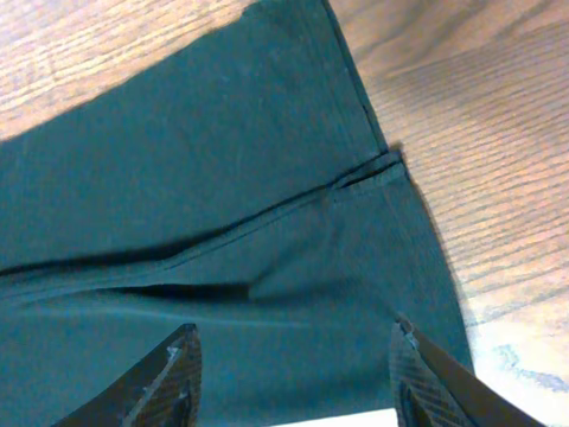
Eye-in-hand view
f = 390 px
The fabric at 205,203 sits 8 inches from the gripper's fingertips.
